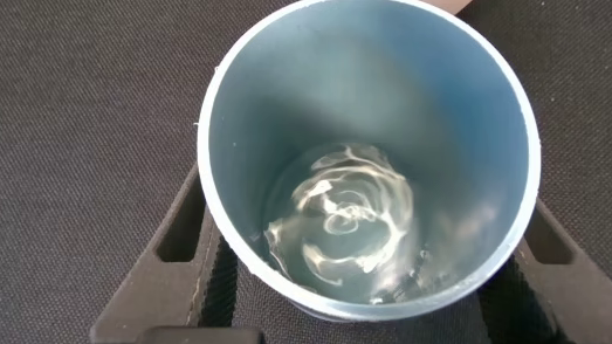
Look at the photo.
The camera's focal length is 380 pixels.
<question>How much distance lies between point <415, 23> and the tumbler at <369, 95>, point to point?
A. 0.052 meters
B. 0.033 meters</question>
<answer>B</answer>
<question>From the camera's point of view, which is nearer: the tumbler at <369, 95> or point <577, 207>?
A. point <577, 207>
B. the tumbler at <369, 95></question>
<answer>B</answer>
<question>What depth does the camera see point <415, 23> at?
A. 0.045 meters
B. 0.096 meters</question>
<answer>B</answer>
